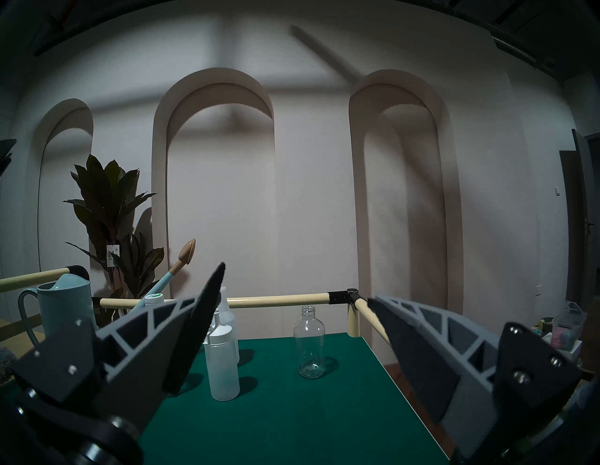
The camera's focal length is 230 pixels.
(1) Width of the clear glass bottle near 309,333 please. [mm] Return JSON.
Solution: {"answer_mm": 54}
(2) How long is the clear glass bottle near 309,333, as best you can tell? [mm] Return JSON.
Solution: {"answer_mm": 143}
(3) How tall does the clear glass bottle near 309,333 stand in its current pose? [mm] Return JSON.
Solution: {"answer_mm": 119}
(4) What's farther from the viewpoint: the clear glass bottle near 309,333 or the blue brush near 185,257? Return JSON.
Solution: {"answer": "blue brush"}
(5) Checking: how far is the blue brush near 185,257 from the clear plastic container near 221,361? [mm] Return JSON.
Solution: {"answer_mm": 244}
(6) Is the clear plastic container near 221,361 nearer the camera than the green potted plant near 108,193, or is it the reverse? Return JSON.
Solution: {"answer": "clear plastic container"}
